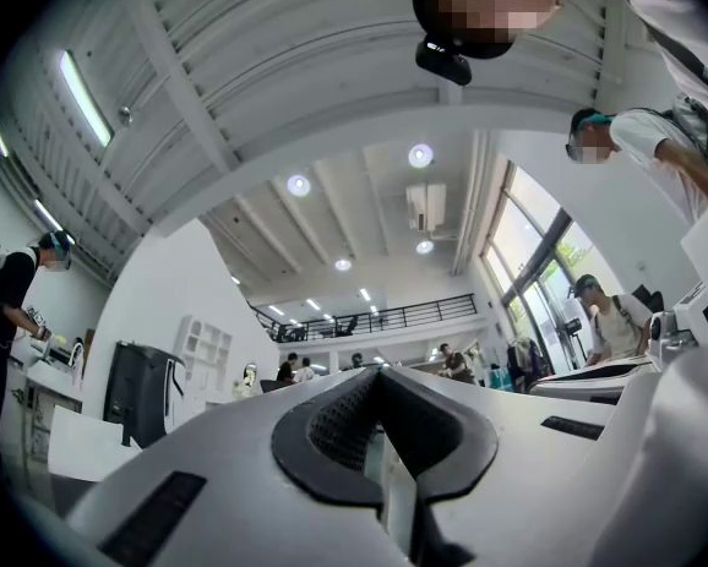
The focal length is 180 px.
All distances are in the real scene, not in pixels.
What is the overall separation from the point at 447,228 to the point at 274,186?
18.895 feet

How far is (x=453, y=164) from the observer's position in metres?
3.994

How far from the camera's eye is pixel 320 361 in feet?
22.547

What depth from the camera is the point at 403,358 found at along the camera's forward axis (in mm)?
7988

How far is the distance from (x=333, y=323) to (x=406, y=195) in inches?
214.47

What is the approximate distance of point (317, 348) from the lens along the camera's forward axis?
20.672 ft

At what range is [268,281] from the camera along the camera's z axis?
8.656m

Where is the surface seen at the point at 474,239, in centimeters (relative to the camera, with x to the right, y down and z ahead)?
(363.0, -133.4, 483.2)

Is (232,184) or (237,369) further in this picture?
(237,369)

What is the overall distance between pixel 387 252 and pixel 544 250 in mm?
5440

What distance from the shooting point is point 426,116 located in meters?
0.931

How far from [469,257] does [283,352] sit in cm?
749.1

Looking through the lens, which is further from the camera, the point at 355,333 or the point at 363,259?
the point at 363,259

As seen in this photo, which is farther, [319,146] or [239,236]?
[239,236]

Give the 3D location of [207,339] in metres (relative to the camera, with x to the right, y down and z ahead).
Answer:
(-2.600, 1.000, 2.827)

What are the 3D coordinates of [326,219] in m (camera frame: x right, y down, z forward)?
(-0.970, -2.186, 6.183)

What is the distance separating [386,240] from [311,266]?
3558 millimetres

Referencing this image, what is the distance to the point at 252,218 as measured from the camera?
5585 millimetres

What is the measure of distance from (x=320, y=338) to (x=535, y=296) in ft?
21.454

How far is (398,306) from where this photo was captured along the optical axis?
21.415ft

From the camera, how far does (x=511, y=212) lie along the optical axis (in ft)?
10.808

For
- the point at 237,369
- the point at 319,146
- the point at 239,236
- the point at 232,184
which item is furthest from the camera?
the point at 239,236

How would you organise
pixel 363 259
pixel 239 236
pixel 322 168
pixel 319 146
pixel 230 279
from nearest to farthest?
1. pixel 319 146
2. pixel 230 279
3. pixel 322 168
4. pixel 239 236
5. pixel 363 259
